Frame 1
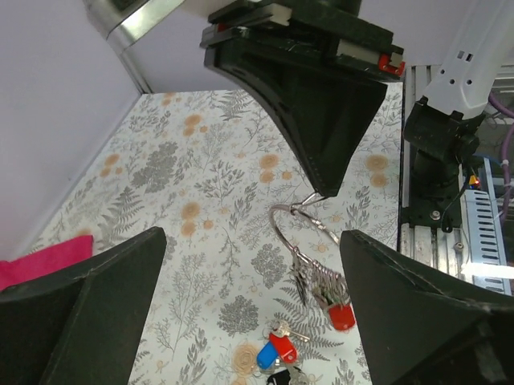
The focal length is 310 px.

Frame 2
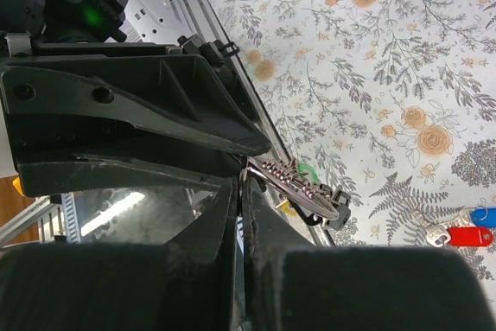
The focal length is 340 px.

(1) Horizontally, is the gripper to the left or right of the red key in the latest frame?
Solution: left
